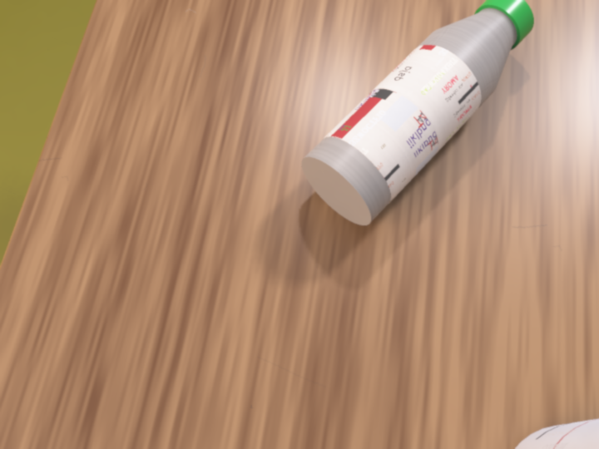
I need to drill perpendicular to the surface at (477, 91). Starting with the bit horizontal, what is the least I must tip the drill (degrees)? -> 31°
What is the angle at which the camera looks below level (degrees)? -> 68°
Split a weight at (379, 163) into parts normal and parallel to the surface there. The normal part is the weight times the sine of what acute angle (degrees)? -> 60°
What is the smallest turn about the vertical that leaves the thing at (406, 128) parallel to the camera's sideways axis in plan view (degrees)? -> 47°
